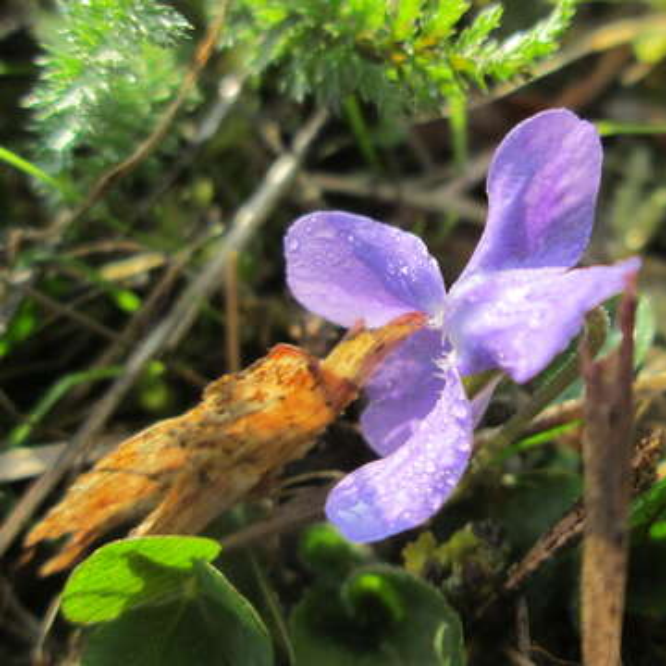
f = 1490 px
Jaw opening for the purple violet flower (metres)? Number only.
Answer:
0.014
How long is the purple violet flower physically (metres)? Number only.
Answer:
0.024
In this picture, how far from the camera is the upper petal at column 526, row 315 (metres)? Number only.
Answer:
0.070
which one closer to camera, the purple violet flower or the thin stick at column 232, row 317?
Answer:
purple violet flower
